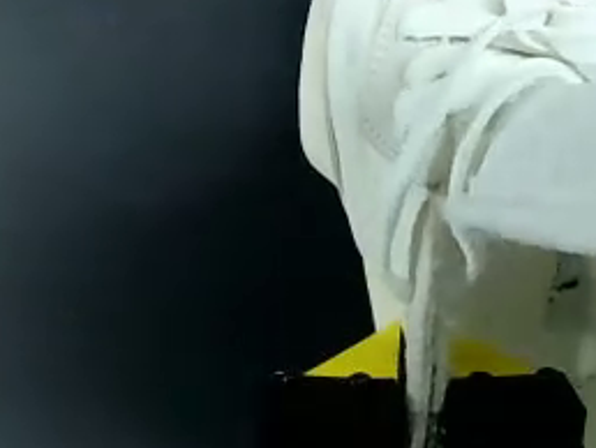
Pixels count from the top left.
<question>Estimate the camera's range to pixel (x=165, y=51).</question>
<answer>Approximately 216 mm.</answer>
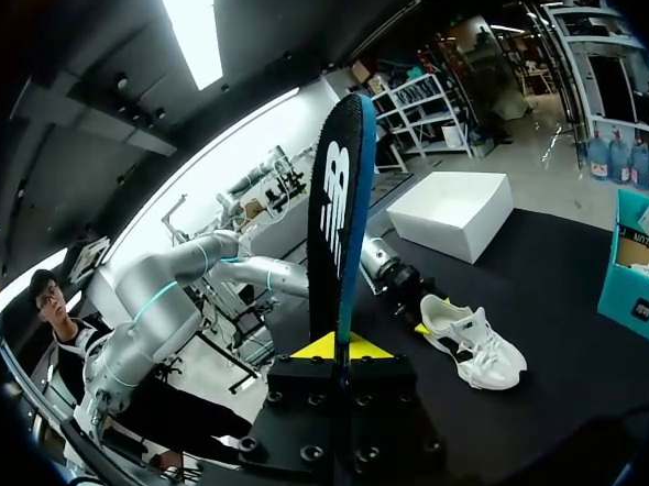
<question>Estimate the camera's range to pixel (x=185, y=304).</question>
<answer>Approximately 355 mm.</answer>
